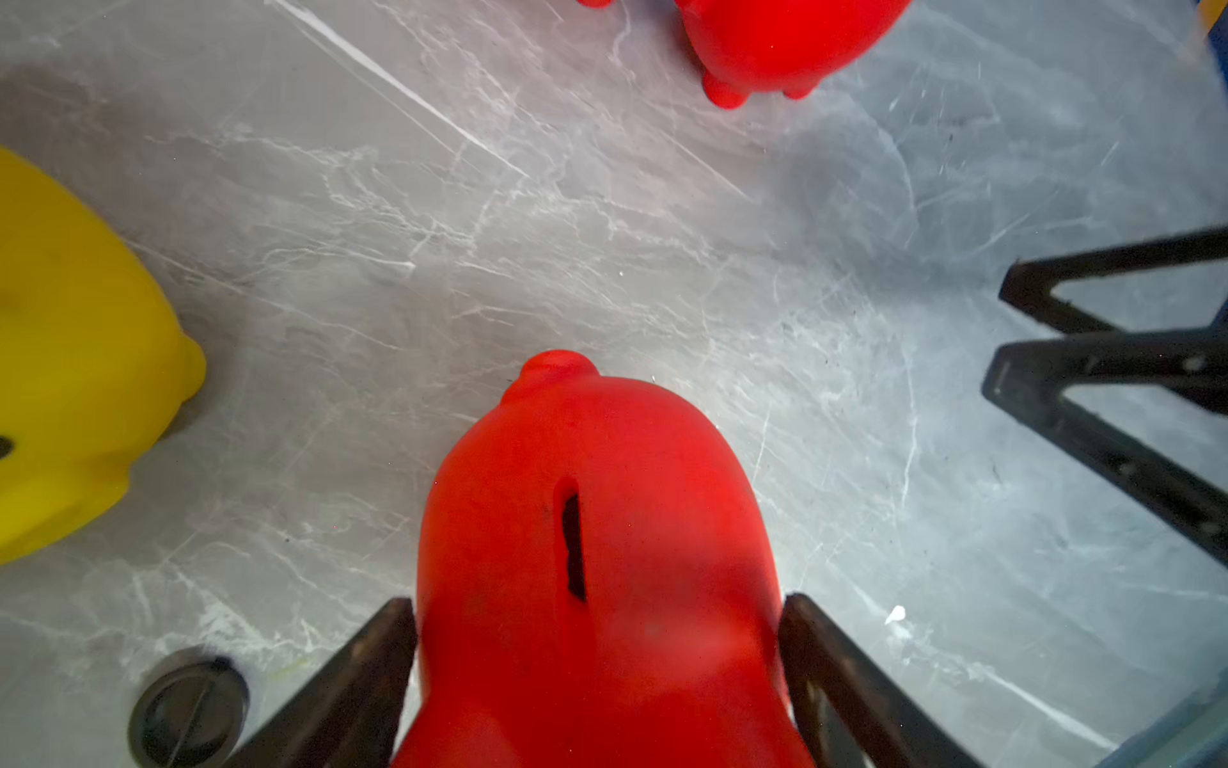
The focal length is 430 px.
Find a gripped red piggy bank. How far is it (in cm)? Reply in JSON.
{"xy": [598, 593], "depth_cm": 8.3}
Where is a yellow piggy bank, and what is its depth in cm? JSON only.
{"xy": [100, 361], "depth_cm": 12.7}
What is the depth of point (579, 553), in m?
0.086
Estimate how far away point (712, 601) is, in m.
0.087
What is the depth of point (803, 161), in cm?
25.4
